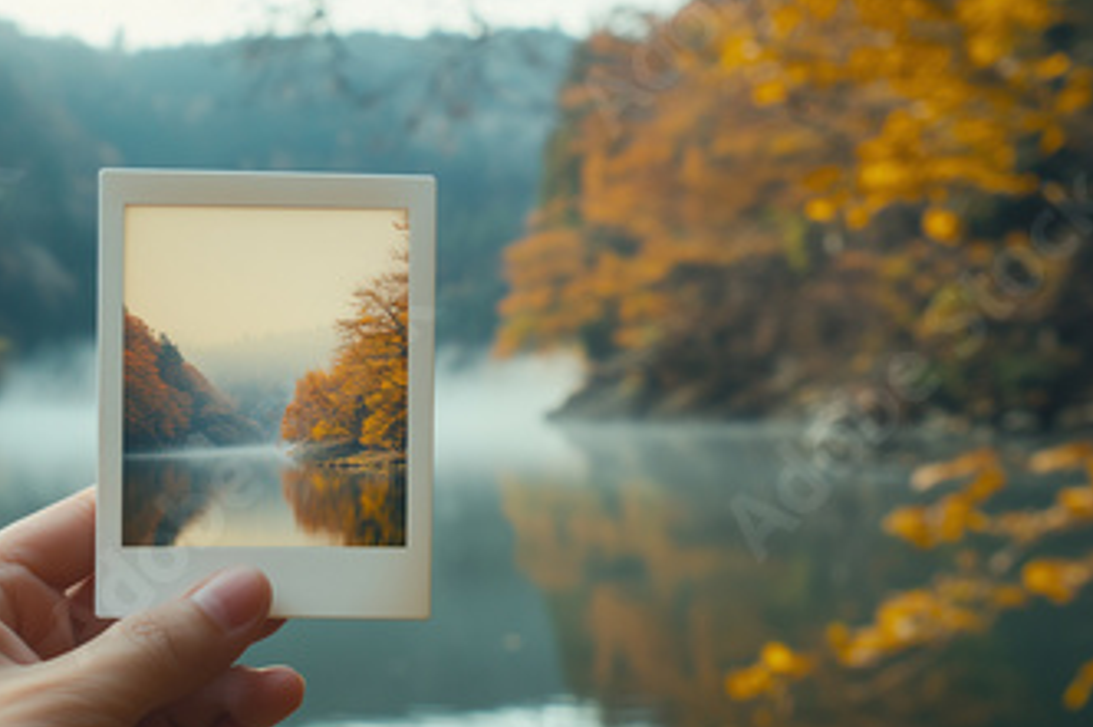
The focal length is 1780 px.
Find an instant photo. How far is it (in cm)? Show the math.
Position in the image: (268, 389)
Edge pixels: (255, 175), (278, 613)
Span in pixels = sqrt((278 - 255)^2 + (613 - 175)^2) = 439 px
Actual span: about 8.5 cm
Depth = focal length * actual span / span in pixels = 1780 * 8.5 / 439 = 34.5 cm
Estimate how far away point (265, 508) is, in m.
0.345
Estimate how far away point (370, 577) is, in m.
0.340
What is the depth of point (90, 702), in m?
0.317
